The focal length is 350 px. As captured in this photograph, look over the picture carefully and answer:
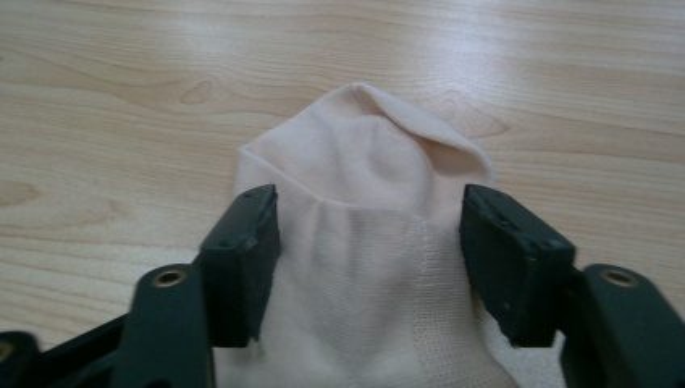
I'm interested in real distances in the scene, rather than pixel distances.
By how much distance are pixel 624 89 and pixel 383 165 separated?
0.113 metres

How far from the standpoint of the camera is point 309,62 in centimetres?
15.5

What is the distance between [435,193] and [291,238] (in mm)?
43

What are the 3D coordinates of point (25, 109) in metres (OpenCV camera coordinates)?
(-0.135, -0.036, 0.149)

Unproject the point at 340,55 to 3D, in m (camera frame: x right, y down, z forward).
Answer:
(-0.001, -0.062, 0.157)

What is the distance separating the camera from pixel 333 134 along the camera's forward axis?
0.115 metres

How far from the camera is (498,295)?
75mm

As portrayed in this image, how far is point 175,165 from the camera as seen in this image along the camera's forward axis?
0.130 metres

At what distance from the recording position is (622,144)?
126mm

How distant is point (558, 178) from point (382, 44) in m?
0.093

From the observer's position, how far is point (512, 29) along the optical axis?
6.34 inches

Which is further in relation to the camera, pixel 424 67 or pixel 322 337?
pixel 424 67

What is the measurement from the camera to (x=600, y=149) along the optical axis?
12.5cm

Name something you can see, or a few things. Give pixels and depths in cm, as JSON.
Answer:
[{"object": "sock", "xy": [364, 267], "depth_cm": 8.5}]

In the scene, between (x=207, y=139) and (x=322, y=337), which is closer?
(x=322, y=337)

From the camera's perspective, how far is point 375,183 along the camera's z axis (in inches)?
3.90

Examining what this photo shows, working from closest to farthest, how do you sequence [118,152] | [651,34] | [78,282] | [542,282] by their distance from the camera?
1. [542,282]
2. [78,282]
3. [118,152]
4. [651,34]

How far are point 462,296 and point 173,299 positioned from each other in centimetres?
6.3
